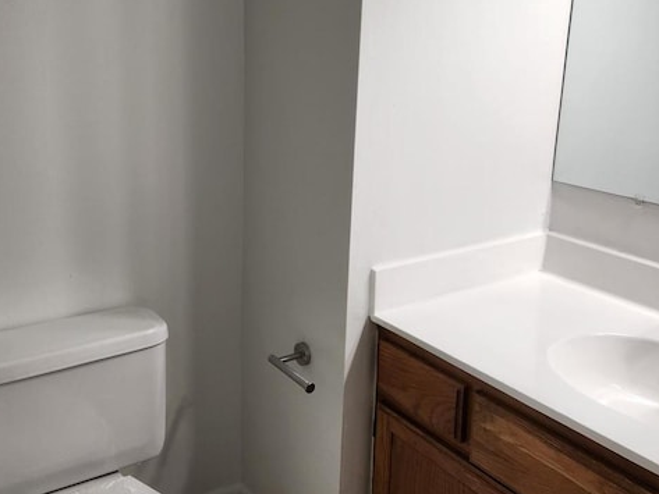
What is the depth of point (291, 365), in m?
1.890
